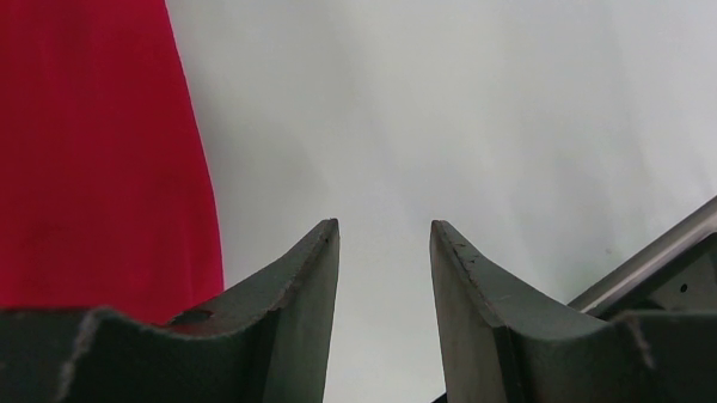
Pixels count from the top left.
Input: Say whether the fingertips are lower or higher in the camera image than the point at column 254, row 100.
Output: lower
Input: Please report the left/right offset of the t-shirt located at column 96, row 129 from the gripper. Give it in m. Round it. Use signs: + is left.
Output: 0.11
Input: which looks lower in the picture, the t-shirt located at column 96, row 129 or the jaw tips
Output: the jaw tips
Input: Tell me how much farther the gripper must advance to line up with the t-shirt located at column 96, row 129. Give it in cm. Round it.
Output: 4
